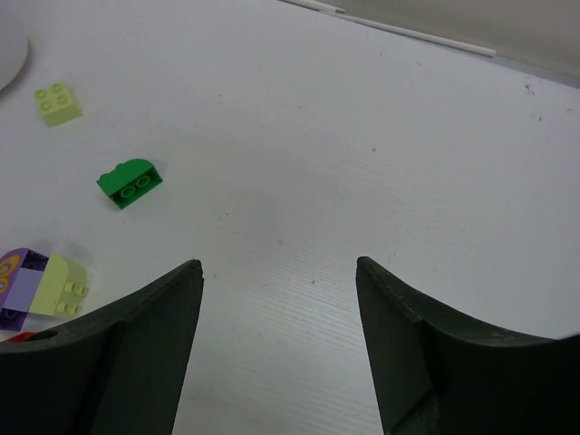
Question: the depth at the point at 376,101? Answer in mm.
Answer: 396 mm

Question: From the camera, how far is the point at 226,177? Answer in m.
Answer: 0.352 m

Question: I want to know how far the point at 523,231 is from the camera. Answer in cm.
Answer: 35.0 cm

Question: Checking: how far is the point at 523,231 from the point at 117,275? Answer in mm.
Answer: 385 mm

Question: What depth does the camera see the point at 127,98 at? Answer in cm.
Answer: 37.9 cm

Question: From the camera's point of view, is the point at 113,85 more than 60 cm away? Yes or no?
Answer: No

